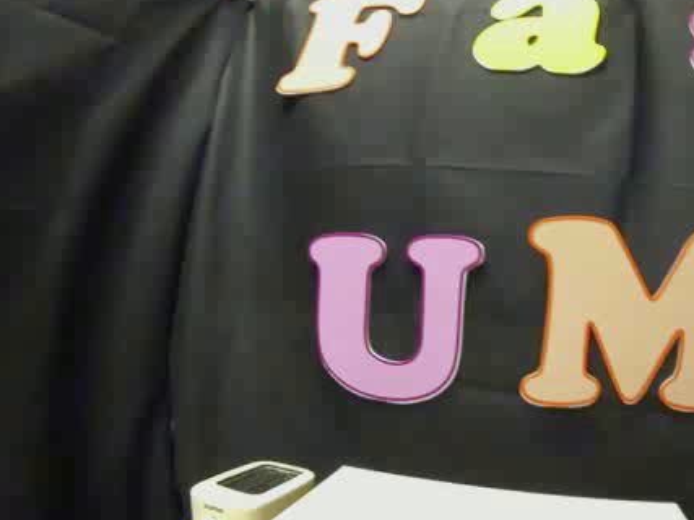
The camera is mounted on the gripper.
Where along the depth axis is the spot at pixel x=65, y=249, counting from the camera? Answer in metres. 0.822 m.
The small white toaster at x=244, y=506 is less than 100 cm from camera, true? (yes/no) Yes.
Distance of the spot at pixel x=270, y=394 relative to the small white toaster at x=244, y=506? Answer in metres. 0.313 m.
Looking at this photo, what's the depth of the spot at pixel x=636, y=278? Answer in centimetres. 62.7 cm.
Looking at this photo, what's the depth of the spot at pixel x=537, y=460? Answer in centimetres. 66.1 cm.
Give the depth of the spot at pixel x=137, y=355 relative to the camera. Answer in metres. 0.937 m.
